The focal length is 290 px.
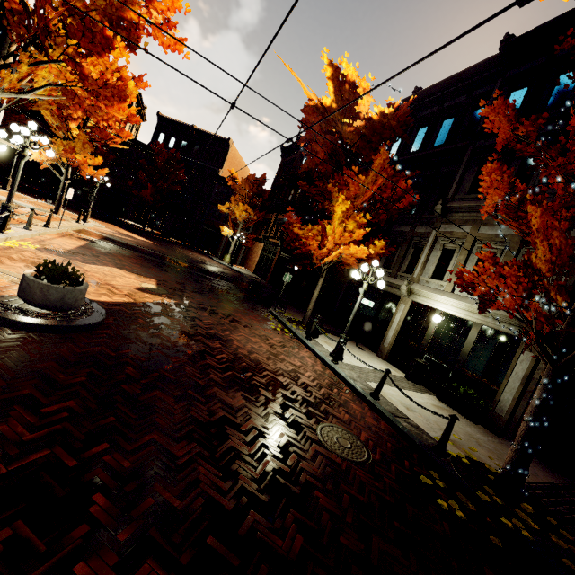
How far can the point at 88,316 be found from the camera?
19.0ft

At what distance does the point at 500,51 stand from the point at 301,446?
16815 millimetres

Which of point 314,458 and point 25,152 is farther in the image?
point 25,152

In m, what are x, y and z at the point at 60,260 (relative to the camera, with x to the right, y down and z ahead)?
(-7.32, -0.85, 9.27)

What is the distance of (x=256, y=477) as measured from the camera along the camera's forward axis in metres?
3.59

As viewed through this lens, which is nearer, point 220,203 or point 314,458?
point 314,458

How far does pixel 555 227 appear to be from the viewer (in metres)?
4.80

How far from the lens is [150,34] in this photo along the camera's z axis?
29.2ft

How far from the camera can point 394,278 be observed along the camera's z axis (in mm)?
14125

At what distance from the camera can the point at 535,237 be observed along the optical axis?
525 centimetres

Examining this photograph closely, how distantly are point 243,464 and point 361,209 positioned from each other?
35.4 feet

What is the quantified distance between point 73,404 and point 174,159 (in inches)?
1405

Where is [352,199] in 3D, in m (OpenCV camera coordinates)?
(2.97, -4.04, 13.12)

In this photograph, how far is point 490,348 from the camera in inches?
375

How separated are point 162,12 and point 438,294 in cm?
1324

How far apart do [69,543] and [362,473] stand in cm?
377

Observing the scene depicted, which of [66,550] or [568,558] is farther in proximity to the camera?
[568,558]

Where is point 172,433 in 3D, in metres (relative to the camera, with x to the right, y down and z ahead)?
(-1.51, 1.91, 3.76)

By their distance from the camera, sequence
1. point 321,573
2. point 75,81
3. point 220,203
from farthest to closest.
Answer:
point 220,203, point 75,81, point 321,573

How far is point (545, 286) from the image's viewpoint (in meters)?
5.25

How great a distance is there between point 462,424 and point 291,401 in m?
5.77

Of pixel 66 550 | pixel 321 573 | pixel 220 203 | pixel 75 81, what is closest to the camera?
pixel 66 550

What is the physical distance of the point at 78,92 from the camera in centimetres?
868
